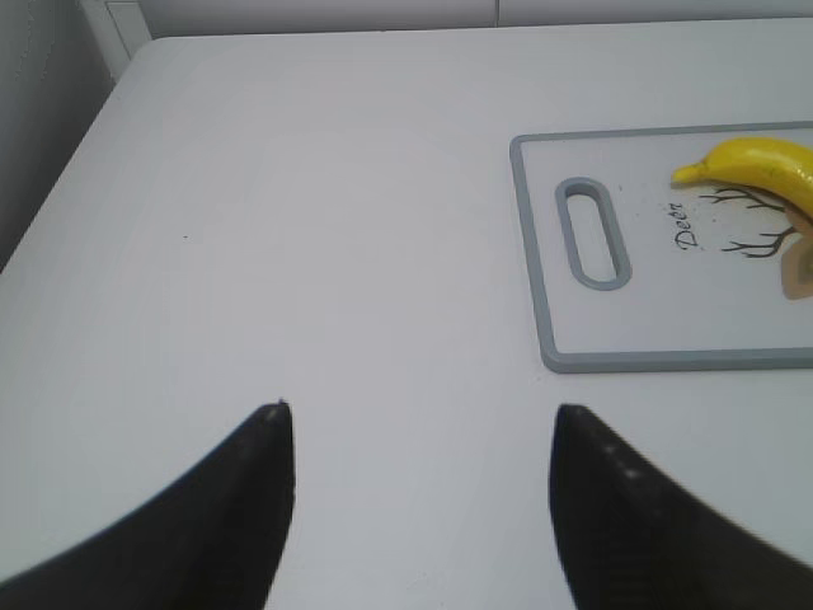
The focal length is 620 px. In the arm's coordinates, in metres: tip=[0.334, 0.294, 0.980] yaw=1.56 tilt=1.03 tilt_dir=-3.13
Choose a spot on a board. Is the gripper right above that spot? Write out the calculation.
Board: pixel (549, 254)
Going straight down, the gripper lands: below the image
Error right in the image: about 0.086 m
Error up in the image: about 0.242 m
Image right, in the arm's axes = (cos(yaw), sin(yaw)) = (cos(1.56), sin(1.56)) = (0.011, 1.000)
Image up, in the arm's axes = (-sin(yaw), cos(yaw)) = (-1.000, 0.011)
Move = error right * image right + error up * image up = 0.086 * (0.011, 1.000) + 0.242 * (-1.000, 0.011) = (-0.241, 0.089) m
Goal = tip + move = (0.334, 0.294) + (-0.241, 0.089) = (0.093, 0.383) m
Distance to move = sqrt((-0.241)^2 + 0.089^2) = 0.257 m
Lined up (within 0.02 m)? 0.257 >= 0.02, so no
